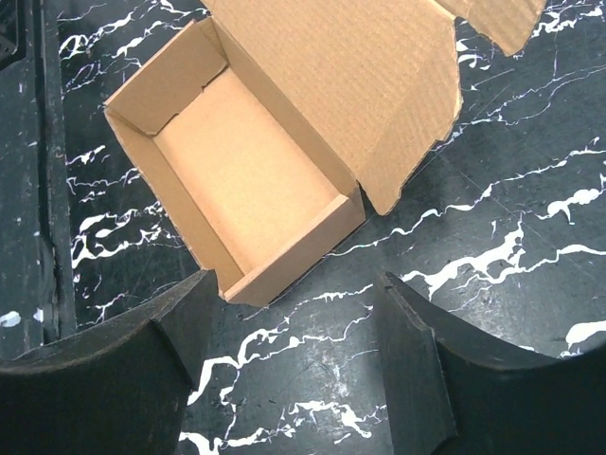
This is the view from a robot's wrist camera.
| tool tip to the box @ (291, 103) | 15.3 cm. |
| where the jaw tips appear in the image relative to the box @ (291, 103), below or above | Below. |
